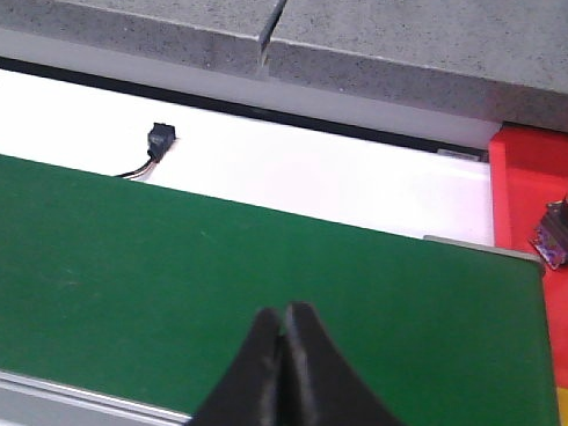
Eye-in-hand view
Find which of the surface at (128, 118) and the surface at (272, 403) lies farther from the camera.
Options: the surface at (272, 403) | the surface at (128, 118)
the surface at (128, 118)
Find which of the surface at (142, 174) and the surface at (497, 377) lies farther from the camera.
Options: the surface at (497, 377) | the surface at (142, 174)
the surface at (142, 174)
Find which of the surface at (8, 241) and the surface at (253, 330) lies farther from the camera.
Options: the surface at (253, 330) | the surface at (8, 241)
the surface at (8, 241)
